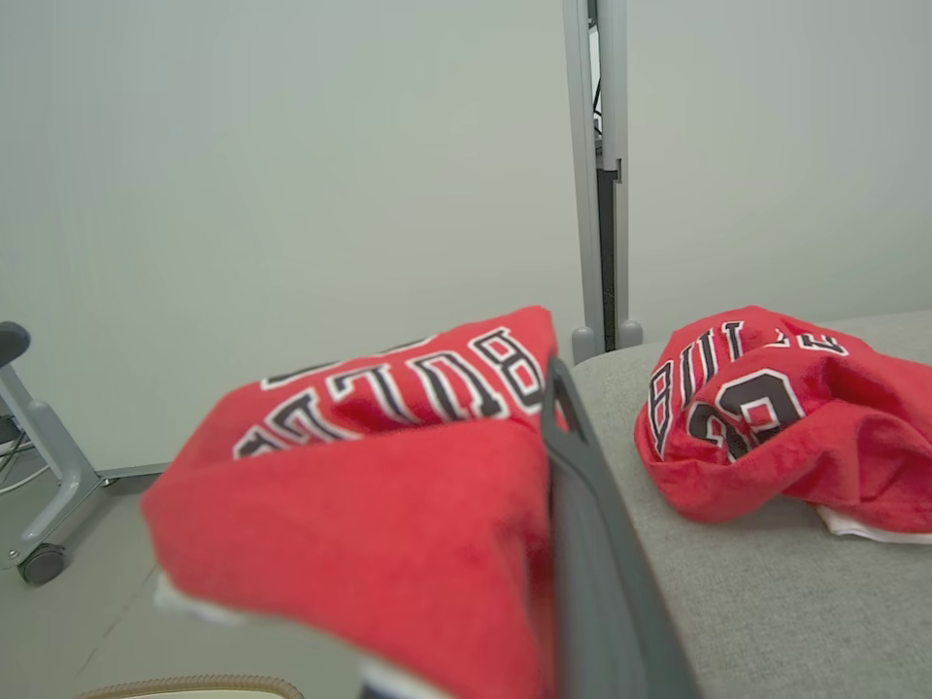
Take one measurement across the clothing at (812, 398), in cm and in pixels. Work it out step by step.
Real span: about 9.7 cm
Opposite edges: (807, 501), (817, 326)
Apparent span = sqrt((817 - 807)^2 + (501 - 326)^2) = 175 px
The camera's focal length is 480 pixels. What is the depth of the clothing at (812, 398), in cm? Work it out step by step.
Distance from the camera = focal length * real span / apparent span = 480 * 9.7 / 175 = 26.6 cm
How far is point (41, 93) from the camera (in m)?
0.582
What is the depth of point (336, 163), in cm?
65.4
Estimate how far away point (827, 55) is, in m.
0.617
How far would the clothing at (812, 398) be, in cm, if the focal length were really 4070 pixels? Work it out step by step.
Distance from the camera = focal length * real span / apparent span = 4070 * 9.7 / 175 = 225.6 cm
